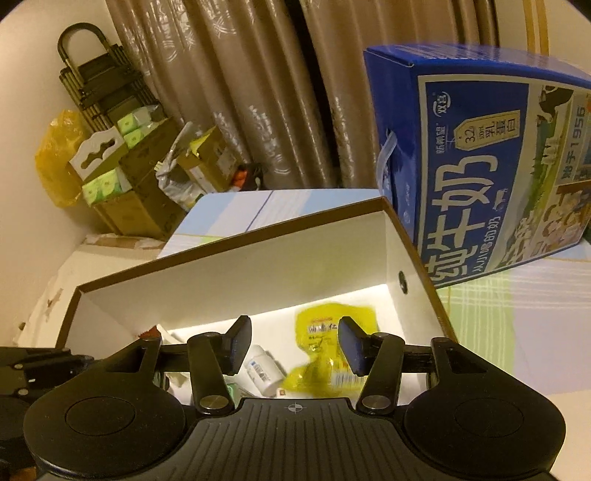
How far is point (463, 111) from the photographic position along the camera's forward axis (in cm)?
12.6

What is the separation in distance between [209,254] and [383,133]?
0.179m

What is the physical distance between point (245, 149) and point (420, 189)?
1.469 metres

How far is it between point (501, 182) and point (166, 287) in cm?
31.3

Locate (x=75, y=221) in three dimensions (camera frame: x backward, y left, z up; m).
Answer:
(-1.190, 1.237, 0.198)

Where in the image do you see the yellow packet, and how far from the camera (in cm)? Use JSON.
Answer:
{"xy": [329, 355], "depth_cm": 22.9}

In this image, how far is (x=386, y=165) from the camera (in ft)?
0.694

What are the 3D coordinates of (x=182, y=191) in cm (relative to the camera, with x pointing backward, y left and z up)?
(-92.4, 40.7, 23.4)

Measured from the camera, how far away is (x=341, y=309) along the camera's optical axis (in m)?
0.265

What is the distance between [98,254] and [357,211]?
1309 mm

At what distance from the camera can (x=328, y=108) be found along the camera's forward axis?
1.169 meters

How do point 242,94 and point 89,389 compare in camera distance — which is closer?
point 89,389

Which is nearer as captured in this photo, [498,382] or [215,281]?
[498,382]

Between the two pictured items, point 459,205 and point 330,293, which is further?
point 330,293

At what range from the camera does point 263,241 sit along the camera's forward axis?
224mm

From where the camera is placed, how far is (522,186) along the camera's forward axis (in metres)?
0.165

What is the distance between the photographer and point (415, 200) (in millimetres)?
182

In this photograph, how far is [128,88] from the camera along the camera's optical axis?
124.2 cm
